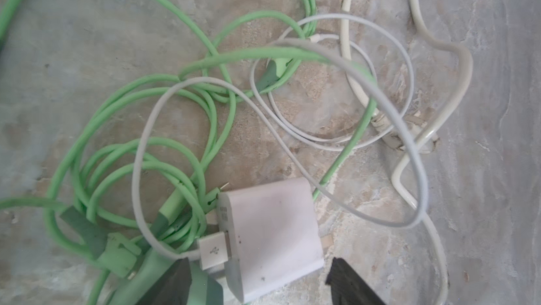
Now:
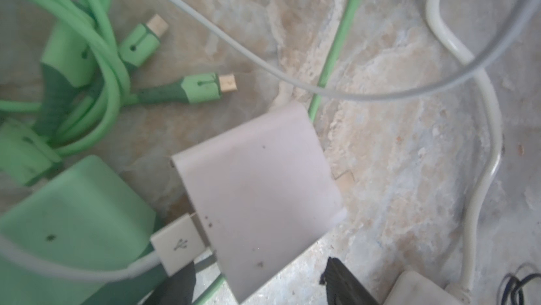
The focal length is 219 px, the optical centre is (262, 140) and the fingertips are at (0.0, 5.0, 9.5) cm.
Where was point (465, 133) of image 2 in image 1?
[423, 263]
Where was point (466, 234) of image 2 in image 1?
out of view
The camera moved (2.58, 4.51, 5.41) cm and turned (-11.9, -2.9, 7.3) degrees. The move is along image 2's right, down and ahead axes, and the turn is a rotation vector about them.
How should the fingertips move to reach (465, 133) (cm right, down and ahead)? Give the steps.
Match in image 1: (423, 263)
Lens distortion: small, but non-square pixels can throw off triangulation
Depth ~ 14.5 cm
Right of the camera = (x - centre x) * depth / focal length = (465 - 262) * 14.5 / 219 = 13.4 cm
Down from the camera = (y - centre y) * depth / focal length = (133 - 140) * 14.5 / 219 = -0.5 cm
From the fingertips = (right, down, depth) - fingertips = (13.4, -0.5, 14.5) - (0.0, 5.0, 9.5) = (13.4, -5.5, 5.0) cm
Between the fingers? no
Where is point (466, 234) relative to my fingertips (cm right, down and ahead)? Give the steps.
Match in image 1: out of view, so can't triangulate
Depth ~ 15.1 cm
Right of the camera ~ 14.2 cm
Down from the camera ~ 6.0 cm
From the fingertips = (right, down, depth) - fingertips = (14.2, 6.0, 15.1) - (0.0, 5.0, 9.5) = (14.2, 1.0, 5.6) cm
Between the fingers? no
